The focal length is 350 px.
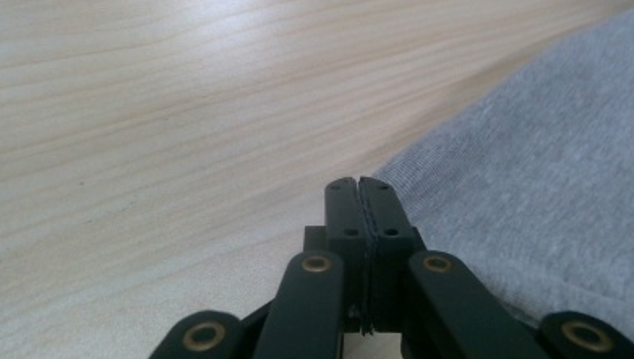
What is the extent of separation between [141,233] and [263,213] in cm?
3.9

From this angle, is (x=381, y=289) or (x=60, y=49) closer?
(x=381, y=289)

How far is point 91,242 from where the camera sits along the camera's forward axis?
0.109 metres

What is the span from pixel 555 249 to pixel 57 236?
15.6 cm

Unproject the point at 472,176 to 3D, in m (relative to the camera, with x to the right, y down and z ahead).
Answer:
(0.056, -0.001, 0.124)

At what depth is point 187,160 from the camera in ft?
0.420

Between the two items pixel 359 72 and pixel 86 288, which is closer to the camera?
pixel 86 288

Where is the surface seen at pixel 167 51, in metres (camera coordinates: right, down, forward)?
(-0.063, -0.054, 0.151)

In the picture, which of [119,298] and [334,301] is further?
[119,298]

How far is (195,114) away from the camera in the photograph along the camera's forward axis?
13.8 cm

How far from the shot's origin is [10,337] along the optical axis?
9.4 centimetres

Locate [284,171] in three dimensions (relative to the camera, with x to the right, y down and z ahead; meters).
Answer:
(-0.012, -0.003, 0.133)

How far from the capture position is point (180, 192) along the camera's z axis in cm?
12.2

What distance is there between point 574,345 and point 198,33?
168 millimetres

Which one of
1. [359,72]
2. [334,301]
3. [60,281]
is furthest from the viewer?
[359,72]

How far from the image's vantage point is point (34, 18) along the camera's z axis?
0.479ft

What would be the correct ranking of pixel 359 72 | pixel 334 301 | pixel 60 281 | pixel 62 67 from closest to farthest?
pixel 334 301, pixel 60 281, pixel 62 67, pixel 359 72

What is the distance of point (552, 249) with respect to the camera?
0.110m

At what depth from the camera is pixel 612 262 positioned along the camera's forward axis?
0.361 feet

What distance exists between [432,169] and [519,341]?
73 mm

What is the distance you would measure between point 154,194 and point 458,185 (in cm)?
10.4

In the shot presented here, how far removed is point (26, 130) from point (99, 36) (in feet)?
0.166

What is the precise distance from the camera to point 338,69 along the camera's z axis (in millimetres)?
165
